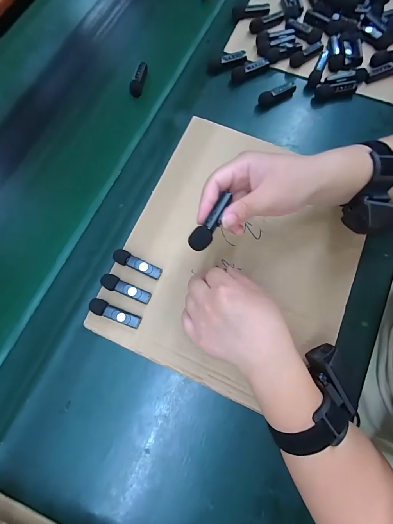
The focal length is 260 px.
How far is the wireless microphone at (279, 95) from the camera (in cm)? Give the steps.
Edge pixels: (257, 103), (296, 87)
Actual size across the line of sight ≈ 6.5 cm
Size in pixels = √((296 − 257)² + (103 − 87)²) = 42 px
Distance = focal length × actual size / size in pixels = 260 × 6.5 / 42 = 40.2 cm
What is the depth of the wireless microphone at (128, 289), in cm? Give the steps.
Edge pixels: (101, 278), (150, 297)
Actual size across the line of sight ≈ 6.7 cm
Size in pixels = √((150 − 101)² + (297 − 278)²) = 53 px
Distance = focal length × actual size / size in pixels = 260 × 6.7 / 53 = 32.9 cm
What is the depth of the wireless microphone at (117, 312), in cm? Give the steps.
Edge pixels: (89, 302), (139, 325)
Actual size across the line of sight ≈ 6.8 cm
Size in pixels = √((139 − 89)² + (325 − 302)²) = 55 px
Distance = focal length × actual size / size in pixels = 260 × 6.8 / 55 = 32.1 cm
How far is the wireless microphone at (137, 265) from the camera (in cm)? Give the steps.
Edge pixels: (113, 252), (160, 276)
Actual size across the line of sight ≈ 6.8 cm
Size in pixels = √((160 − 113)² + (276 − 252)²) = 53 px
Distance = focal length × actual size / size in pixels = 260 × 6.8 / 53 = 33.4 cm
